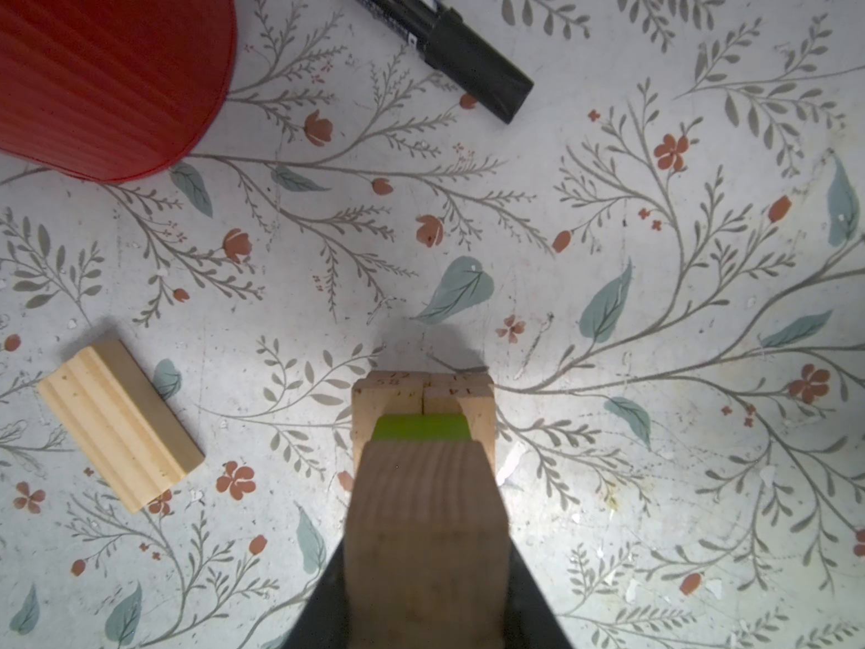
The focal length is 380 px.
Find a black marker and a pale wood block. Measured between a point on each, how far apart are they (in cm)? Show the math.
Black marker: at (429, 24), depth ≈ 12.6 cm
Pale wood block: at (100, 395), depth ≈ 14.6 cm
Difference across the image ≈ 17.6 cm
Depth difference = 14.6 - 12.6 = 2.0 cm
Straight-line distance = sqrt(difference across the image^2 + depth difference^2) = sqrt(17.6^2 + 2.0^2) = 17.7 cm
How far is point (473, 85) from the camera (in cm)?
13.4
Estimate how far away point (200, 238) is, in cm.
15.1
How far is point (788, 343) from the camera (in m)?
0.153
